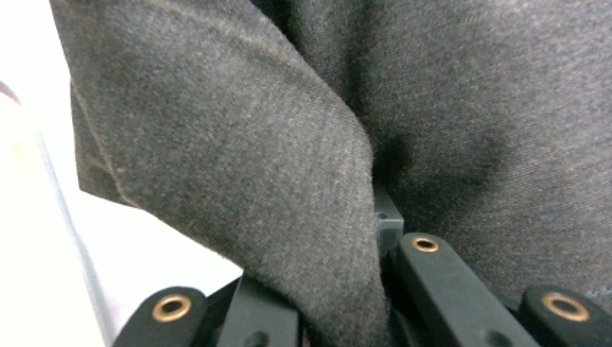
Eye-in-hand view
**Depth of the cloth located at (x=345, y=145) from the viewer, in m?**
0.072

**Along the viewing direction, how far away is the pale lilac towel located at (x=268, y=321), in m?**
Pale lilac towel not found.

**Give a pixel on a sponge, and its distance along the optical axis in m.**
Not in the image.

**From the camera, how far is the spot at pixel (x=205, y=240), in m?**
0.067

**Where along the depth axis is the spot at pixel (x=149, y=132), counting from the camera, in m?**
0.063

